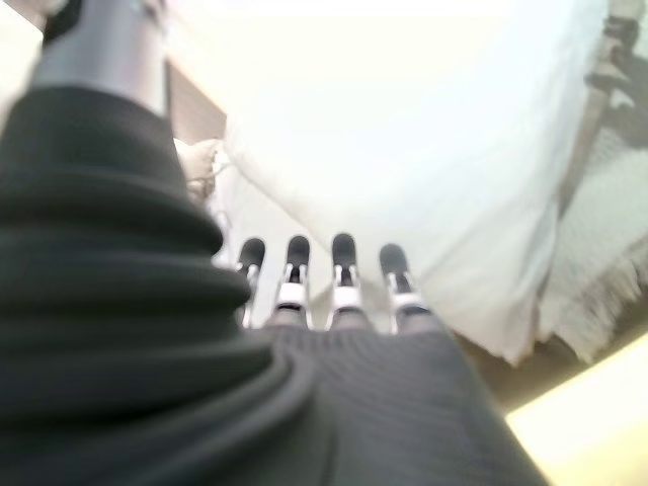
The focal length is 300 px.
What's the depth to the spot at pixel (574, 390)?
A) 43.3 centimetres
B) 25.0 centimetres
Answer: A) 43.3 centimetres
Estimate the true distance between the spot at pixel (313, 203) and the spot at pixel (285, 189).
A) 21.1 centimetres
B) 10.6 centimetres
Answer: B) 10.6 centimetres
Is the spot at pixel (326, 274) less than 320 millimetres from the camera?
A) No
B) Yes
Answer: A) No
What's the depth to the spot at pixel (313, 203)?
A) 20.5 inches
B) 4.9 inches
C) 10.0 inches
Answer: A) 20.5 inches
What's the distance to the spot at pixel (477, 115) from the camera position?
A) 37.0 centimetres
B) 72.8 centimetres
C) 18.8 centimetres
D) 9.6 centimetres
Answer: A) 37.0 centimetres
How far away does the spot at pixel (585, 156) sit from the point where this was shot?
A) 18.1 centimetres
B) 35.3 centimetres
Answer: B) 35.3 centimetres
